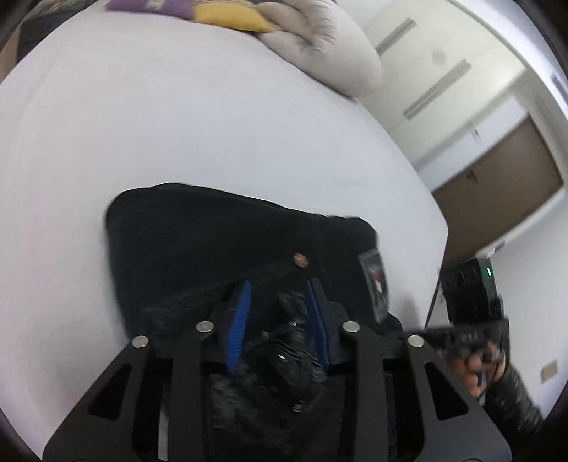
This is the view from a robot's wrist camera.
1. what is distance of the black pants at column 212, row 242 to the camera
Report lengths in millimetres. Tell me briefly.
159 mm from the camera.
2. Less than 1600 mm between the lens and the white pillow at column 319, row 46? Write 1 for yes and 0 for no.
1
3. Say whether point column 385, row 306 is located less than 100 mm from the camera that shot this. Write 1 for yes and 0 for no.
0
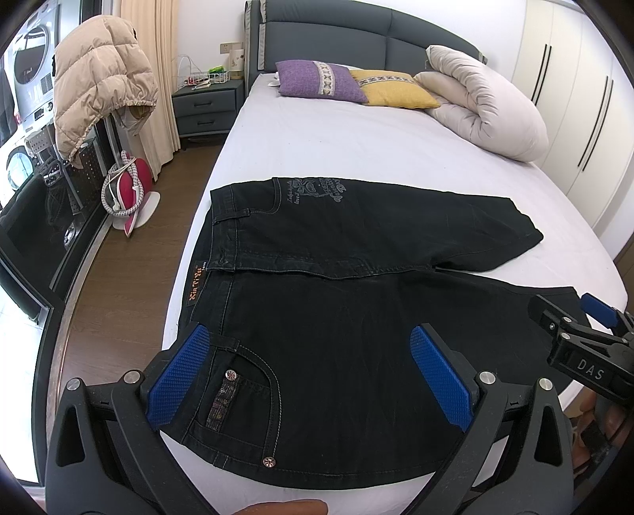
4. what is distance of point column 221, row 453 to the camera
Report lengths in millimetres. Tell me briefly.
147 mm from the camera.
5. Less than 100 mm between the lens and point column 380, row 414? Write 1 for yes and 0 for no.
0
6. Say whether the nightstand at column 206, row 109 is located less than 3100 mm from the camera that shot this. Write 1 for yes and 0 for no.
1
